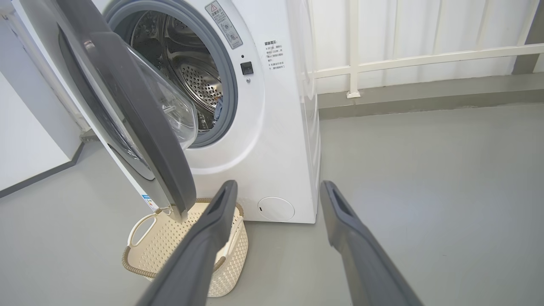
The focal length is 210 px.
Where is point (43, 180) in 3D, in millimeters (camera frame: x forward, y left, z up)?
(1233, 1428, -172)

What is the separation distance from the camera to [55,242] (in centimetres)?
74.2

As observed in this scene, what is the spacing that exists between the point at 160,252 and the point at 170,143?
49.3cm

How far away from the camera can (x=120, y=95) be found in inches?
7.29

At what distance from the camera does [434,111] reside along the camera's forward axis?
1.03m

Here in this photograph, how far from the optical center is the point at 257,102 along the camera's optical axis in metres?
0.43

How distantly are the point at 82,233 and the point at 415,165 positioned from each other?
49.08 inches

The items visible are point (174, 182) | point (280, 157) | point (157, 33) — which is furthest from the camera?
point (157, 33)

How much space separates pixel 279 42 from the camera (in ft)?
1.13

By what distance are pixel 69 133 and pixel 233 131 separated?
1503mm

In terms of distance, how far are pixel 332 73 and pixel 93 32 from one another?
42.42 inches

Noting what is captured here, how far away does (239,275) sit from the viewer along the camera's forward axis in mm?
517

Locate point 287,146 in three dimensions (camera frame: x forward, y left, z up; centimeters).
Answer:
(45.7, -3.6, 1.4)

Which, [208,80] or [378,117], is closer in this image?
[208,80]

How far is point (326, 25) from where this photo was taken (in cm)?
100.1

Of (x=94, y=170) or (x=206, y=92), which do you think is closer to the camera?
(x=206, y=92)

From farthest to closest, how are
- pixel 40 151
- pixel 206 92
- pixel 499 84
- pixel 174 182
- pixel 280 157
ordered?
1. pixel 40 151
2. pixel 499 84
3. pixel 206 92
4. pixel 280 157
5. pixel 174 182

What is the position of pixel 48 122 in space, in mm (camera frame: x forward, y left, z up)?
(1183, 1339, 187)

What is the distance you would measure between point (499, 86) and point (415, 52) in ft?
1.41

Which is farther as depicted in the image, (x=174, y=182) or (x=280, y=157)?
(x=280, y=157)

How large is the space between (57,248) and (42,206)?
45.9 centimetres

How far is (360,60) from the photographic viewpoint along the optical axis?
1073mm

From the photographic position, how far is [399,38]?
0.98 m
